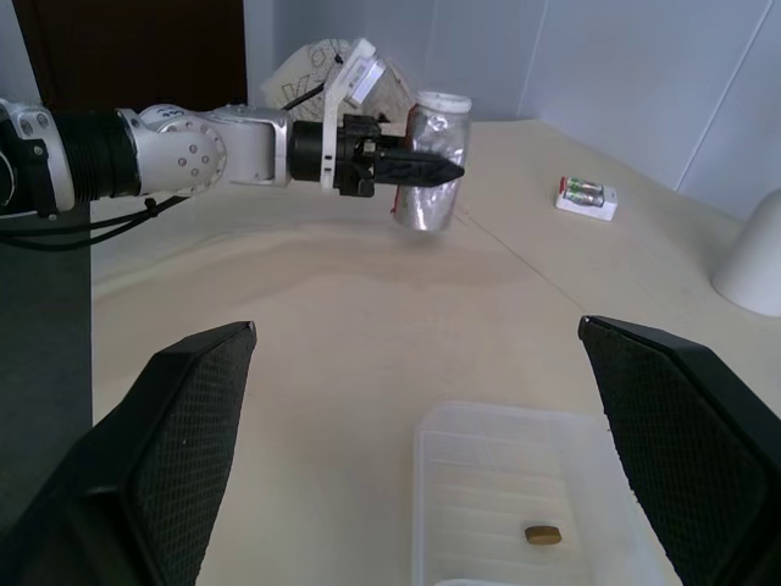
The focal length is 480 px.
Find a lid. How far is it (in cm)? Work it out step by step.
Pixel: (446, 103)
Endpoints: (417, 99), (471, 106)
Apparent size = sqrt((471 - 417)**2 + (106 - 99)**2) = 54 px
Physical size ~ 4.5 cm
Distance from the camera = focal length * physical size / apparent size = 480 * 4.5 / 54 = 40.0 cm
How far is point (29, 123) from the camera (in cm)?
27.8
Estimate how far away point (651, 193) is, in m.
0.722
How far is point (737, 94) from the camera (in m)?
0.672
